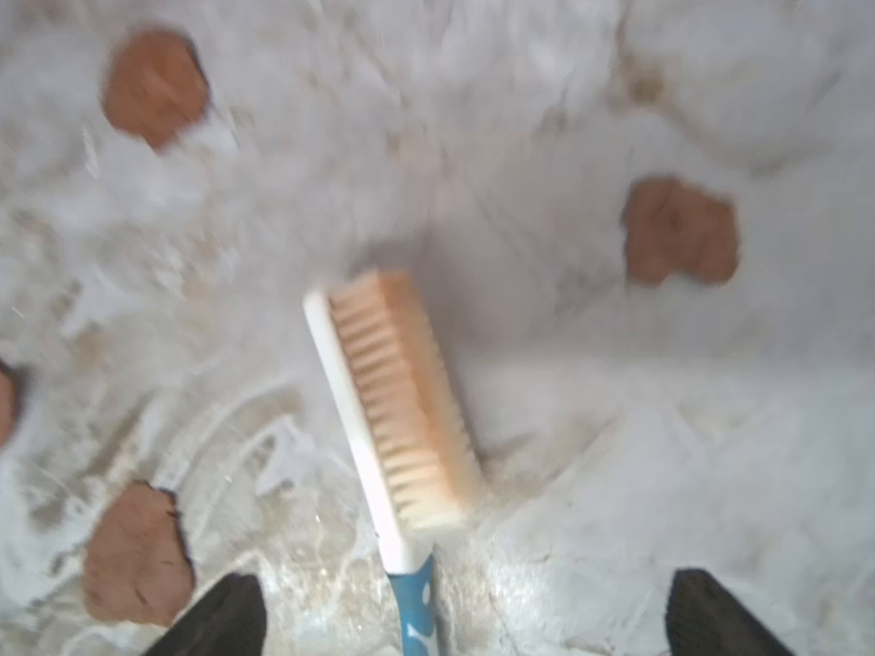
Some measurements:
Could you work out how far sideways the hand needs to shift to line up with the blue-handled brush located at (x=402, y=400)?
Something like 2.2 cm left.
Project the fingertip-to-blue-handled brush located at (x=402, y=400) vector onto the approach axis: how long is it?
Around 7.2 cm to go.
